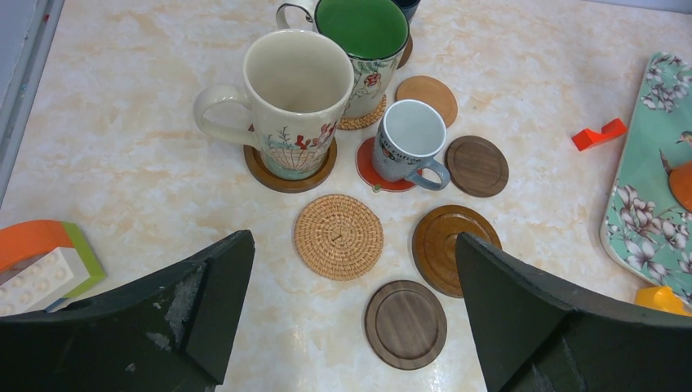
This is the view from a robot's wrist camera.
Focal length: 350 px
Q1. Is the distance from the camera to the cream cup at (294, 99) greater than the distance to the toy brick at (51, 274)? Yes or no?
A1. Yes.

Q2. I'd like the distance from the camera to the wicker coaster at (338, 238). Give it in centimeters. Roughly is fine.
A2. 39cm, roughly.

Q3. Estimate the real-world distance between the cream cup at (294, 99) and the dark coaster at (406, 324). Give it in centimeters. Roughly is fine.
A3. Approximately 27cm.

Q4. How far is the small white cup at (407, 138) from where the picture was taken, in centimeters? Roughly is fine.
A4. Its depth is about 40cm.

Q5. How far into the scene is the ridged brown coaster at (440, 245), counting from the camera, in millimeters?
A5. 409mm, roughly.

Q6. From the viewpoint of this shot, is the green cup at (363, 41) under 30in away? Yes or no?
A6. Yes.

